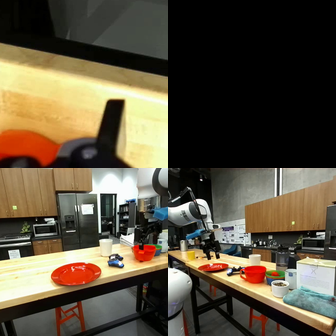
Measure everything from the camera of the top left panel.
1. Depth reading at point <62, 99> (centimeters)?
36 centimeters
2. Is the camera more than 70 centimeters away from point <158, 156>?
no
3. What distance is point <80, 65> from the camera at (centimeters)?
36 centimeters
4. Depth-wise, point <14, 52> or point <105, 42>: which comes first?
point <14, 52>
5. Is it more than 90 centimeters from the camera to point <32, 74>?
no
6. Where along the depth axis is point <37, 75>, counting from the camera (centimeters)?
36 centimeters
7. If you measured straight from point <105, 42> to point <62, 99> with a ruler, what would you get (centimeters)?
105 centimeters
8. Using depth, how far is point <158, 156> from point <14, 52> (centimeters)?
17 centimeters
